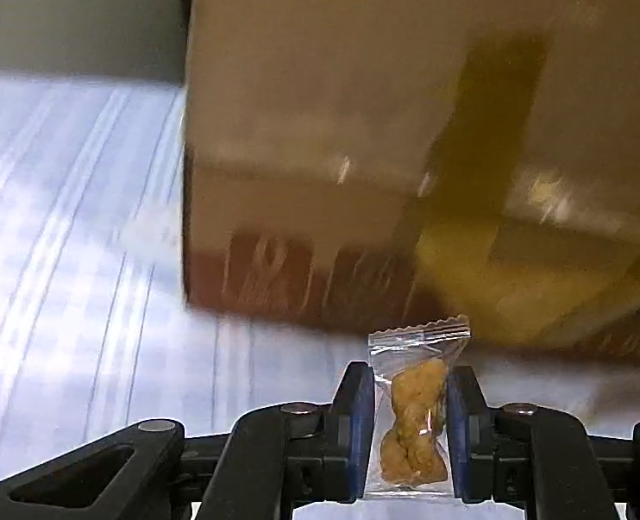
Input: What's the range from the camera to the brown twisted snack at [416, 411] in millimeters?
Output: Around 138 millimeters
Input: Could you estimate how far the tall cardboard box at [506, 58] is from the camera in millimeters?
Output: Around 205 millimeters
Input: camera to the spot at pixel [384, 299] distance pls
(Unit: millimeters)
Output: Around 285 millimeters
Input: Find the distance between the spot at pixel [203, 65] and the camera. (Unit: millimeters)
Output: Around 219 millimeters
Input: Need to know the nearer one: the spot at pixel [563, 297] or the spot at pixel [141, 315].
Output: The spot at pixel [563, 297]
